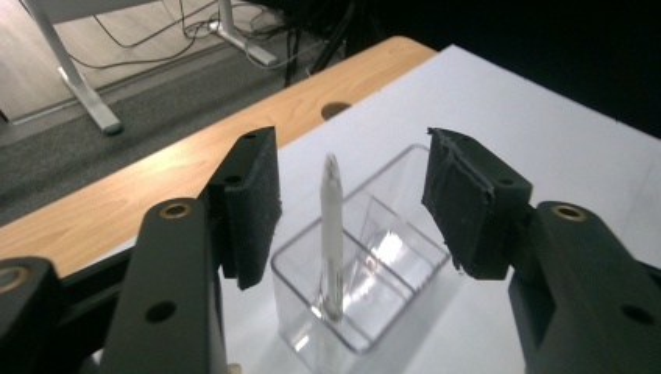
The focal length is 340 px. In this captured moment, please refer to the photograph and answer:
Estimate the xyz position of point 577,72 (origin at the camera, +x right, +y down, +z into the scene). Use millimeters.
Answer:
(724, -336, 983)

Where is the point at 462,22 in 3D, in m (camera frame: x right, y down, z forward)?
(0.458, -0.572, 1.169)

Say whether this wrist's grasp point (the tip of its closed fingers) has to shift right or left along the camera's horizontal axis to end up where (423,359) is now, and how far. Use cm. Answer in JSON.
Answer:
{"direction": "right", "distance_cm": 5.9}

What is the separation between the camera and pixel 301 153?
352 mm

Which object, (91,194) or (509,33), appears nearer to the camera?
(91,194)

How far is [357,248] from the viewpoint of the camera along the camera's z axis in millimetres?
181

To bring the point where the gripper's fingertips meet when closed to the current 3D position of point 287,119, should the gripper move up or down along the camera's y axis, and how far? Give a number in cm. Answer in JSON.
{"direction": "up", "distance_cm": 7.9}

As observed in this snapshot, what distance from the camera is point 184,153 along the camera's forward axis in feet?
1.198

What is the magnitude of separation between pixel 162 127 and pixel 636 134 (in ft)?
4.396

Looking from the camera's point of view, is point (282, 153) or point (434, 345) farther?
point (282, 153)

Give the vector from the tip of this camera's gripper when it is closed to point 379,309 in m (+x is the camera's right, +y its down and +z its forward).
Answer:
(0.030, 0.091, 0.131)

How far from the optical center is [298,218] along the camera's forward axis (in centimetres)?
29.9

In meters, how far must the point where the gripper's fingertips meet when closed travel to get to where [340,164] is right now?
0.240

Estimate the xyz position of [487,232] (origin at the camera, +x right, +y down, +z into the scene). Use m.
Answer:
(0.040, 0.012, 0.086)

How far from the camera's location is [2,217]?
97.8 centimetres

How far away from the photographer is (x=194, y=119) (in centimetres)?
132.4

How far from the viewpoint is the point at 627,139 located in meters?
0.419

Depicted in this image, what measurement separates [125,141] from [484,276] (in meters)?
1.380

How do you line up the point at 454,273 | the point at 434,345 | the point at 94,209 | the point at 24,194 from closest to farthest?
the point at 434,345
the point at 454,273
the point at 94,209
the point at 24,194

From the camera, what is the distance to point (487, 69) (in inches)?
19.65

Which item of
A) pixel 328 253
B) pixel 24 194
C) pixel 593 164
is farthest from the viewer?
pixel 24 194

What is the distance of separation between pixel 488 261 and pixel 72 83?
1670mm

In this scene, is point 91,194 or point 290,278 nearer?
point 290,278

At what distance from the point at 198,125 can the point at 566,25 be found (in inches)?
49.19

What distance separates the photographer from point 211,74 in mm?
1532

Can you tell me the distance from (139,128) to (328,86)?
3.493 ft

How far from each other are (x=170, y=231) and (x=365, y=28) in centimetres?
153.3
